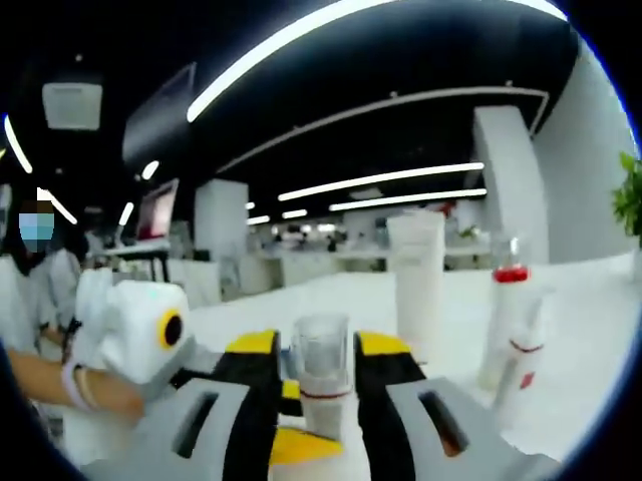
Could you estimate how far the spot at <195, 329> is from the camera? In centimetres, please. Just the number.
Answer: 37.3
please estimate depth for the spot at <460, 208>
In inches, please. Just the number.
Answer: 155.8
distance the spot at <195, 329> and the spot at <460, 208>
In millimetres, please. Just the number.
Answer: 5047
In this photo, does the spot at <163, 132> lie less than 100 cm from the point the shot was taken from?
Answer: yes
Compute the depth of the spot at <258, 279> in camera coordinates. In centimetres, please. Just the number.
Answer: 347.2
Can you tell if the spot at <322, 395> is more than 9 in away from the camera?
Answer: no
